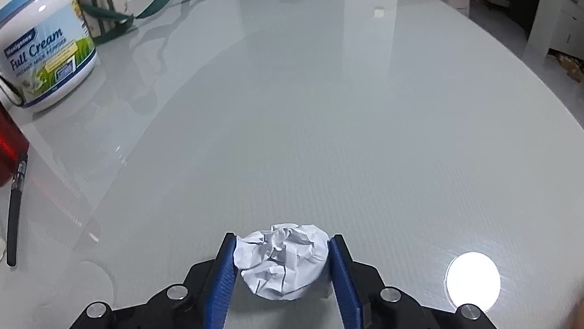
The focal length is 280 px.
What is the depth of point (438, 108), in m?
0.20
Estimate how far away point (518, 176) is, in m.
0.15
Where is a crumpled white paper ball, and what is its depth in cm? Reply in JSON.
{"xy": [282, 260], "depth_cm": 10.6}
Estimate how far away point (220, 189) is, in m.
0.16
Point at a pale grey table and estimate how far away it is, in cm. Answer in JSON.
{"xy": [329, 104], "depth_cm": 20.3}
